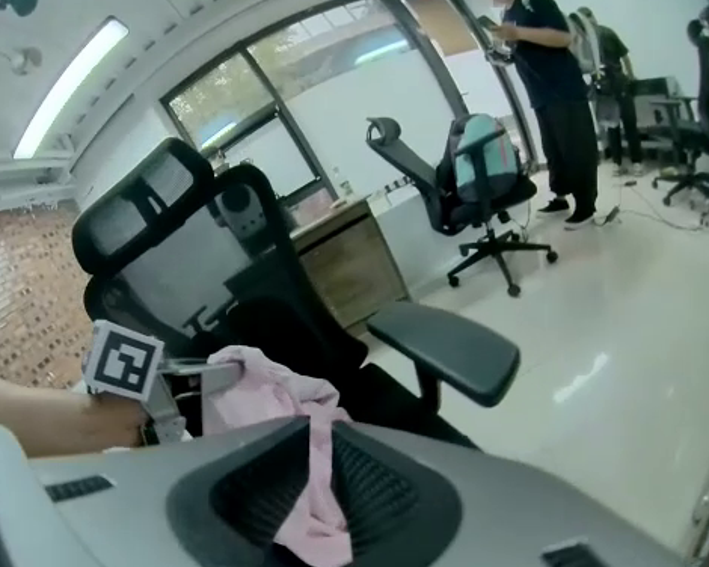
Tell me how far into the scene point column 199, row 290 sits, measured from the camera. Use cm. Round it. 42 cm
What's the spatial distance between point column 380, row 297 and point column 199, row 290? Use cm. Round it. 86 cm
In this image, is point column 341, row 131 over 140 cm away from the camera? yes
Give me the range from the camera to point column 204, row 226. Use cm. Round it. 41 cm
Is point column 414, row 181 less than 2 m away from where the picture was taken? yes
